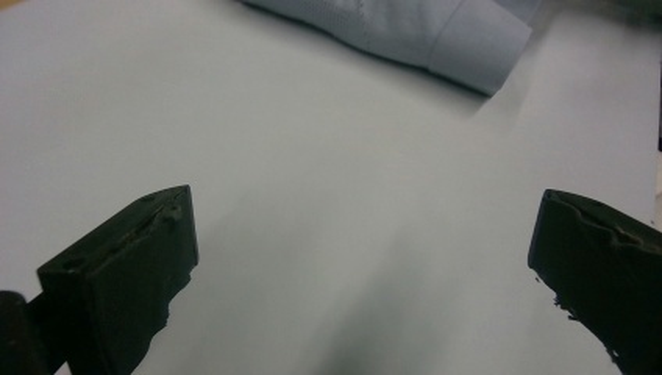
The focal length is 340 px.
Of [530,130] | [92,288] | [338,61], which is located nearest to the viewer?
[92,288]

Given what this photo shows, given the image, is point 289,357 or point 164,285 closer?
point 164,285

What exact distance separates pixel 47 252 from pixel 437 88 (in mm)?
267

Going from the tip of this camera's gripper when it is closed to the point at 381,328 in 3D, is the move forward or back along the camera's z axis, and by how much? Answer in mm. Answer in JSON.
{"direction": "forward", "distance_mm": 44}

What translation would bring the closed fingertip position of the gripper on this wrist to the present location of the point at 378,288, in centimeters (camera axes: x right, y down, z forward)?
(1.4, 4.4, 5.5)

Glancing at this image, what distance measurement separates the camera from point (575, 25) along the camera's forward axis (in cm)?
33.7

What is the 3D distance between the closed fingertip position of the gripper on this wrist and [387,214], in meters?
0.084

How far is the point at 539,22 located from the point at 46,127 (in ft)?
1.402

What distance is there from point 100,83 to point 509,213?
28.9cm

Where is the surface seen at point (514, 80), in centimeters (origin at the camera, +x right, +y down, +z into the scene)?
(15.2, -8.7, 27.5)

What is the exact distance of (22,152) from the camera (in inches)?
7.94

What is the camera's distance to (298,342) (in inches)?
5.94

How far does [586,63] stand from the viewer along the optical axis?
11.77 inches

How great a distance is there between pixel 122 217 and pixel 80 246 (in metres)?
0.011

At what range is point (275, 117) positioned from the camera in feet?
0.758

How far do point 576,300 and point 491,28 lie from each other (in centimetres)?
22.0

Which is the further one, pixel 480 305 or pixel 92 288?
pixel 480 305

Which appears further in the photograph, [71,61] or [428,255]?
[71,61]

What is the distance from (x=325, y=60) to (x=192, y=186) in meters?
0.149

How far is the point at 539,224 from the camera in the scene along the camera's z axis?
84mm

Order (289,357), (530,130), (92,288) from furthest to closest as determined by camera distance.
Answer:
1. (530,130)
2. (289,357)
3. (92,288)

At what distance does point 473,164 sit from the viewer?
21.9 centimetres

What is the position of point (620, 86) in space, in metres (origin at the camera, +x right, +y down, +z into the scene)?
(0.246, -0.084, 0.283)

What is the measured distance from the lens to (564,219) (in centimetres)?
7.7

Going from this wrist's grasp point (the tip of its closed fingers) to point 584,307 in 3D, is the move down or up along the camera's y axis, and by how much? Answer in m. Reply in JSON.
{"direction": "down", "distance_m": 0.019}

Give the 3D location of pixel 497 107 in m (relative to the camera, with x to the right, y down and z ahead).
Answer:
(0.127, -0.060, 0.255)

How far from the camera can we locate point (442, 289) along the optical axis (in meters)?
0.170
